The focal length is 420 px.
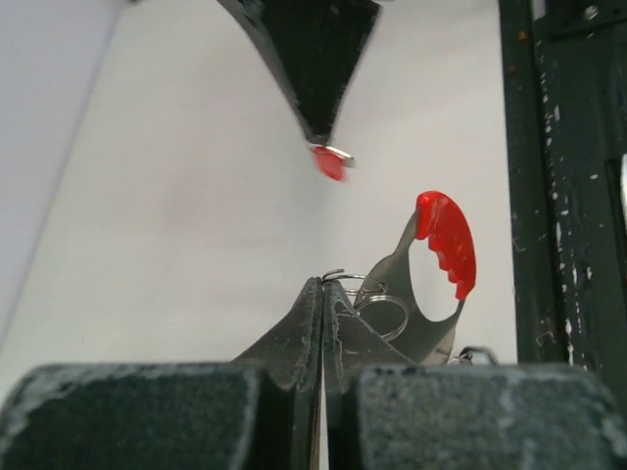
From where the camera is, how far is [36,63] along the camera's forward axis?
715 millimetres

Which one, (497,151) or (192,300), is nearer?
(497,151)

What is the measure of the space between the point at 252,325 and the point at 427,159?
0.822 ft

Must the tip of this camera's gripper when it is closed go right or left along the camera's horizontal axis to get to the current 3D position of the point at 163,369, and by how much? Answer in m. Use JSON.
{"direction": "left", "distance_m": 0.016}

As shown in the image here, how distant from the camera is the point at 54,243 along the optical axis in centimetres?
67.1

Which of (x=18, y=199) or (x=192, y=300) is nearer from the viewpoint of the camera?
(x=192, y=300)

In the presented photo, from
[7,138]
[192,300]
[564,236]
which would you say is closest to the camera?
[564,236]

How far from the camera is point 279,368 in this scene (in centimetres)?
7.4

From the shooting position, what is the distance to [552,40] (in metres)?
0.401

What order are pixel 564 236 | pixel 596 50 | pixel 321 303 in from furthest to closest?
1. pixel 596 50
2. pixel 564 236
3. pixel 321 303

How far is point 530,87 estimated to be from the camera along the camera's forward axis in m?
0.404

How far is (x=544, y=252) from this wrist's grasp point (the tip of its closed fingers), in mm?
272

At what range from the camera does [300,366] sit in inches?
2.96

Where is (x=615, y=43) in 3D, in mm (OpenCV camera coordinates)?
(275, -174, 370)

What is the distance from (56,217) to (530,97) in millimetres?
701

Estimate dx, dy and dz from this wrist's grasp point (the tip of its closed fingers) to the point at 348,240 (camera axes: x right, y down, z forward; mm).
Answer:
(32, -13, 281)

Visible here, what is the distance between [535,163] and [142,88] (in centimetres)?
62.4

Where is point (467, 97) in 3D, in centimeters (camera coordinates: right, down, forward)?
(15.9, -14.2, 42.8)

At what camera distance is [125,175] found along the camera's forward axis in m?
0.648

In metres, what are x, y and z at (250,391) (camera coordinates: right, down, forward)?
(-0.005, 0.012, 0.034)

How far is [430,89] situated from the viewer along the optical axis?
0.452 m

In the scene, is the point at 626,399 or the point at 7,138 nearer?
the point at 626,399

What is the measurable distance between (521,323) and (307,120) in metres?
0.237

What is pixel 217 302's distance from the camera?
1.578 feet

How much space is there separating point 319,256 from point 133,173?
0.362 m

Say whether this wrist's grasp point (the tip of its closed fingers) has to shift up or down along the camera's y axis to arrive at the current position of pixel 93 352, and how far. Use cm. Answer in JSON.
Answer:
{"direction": "down", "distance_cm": 13.1}

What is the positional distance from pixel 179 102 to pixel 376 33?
0.318m
